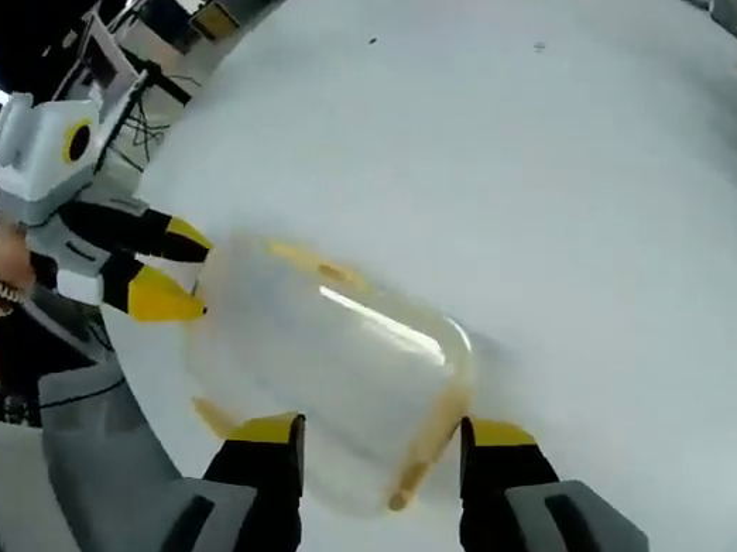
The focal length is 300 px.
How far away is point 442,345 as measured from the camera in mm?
183

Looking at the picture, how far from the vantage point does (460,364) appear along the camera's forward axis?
0.175 meters

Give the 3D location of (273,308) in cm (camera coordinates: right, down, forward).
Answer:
(-8.1, 2.7, 24.3)

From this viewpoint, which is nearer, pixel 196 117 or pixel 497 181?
pixel 497 181

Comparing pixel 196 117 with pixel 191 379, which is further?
pixel 196 117

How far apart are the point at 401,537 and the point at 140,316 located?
22.2cm

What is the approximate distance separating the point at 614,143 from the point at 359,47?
1.081 feet

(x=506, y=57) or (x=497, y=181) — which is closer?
(x=497, y=181)

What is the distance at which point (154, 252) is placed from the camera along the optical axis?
17.9cm

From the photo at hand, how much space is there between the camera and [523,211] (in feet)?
0.607

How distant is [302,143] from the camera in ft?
0.950

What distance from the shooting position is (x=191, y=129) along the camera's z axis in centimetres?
44.9

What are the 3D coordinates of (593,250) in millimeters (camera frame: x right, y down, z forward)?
(150, -19, 158)

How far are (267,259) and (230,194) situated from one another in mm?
120

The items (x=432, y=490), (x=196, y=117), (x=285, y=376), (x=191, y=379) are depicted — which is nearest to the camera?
(x=432, y=490)

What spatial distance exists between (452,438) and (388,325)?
0.286ft

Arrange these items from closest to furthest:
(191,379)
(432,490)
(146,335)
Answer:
(432,490) < (191,379) < (146,335)

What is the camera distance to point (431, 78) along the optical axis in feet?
0.825

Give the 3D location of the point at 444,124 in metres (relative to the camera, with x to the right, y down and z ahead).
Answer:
(0.064, -0.131, 0.229)

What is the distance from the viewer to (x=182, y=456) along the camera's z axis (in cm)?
24.7

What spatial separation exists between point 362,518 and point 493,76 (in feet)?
1.304

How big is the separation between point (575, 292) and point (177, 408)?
15.47 inches

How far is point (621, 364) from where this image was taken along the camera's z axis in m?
0.132
